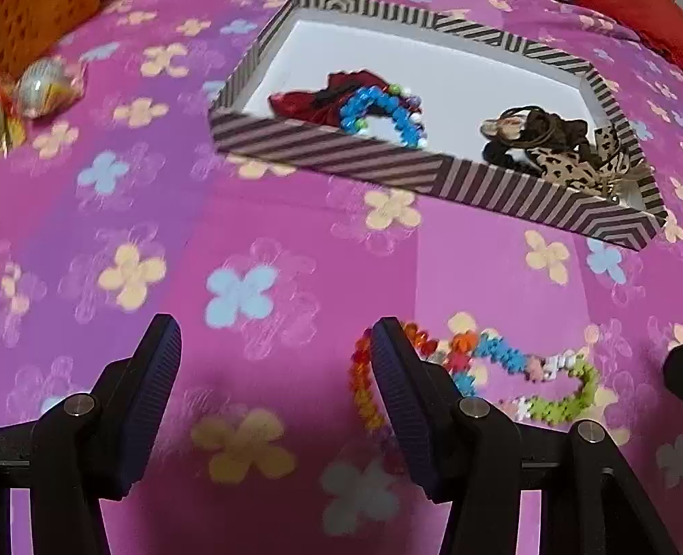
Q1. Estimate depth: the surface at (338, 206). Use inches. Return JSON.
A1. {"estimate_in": 9.9}

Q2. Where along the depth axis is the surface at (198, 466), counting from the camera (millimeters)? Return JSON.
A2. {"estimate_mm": 164}

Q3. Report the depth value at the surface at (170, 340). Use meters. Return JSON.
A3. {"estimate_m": 0.107}

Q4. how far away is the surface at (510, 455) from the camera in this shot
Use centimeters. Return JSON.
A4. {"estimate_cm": 7.1}

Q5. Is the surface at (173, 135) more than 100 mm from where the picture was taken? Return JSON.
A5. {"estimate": true}

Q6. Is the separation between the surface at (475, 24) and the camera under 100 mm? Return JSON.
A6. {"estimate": false}

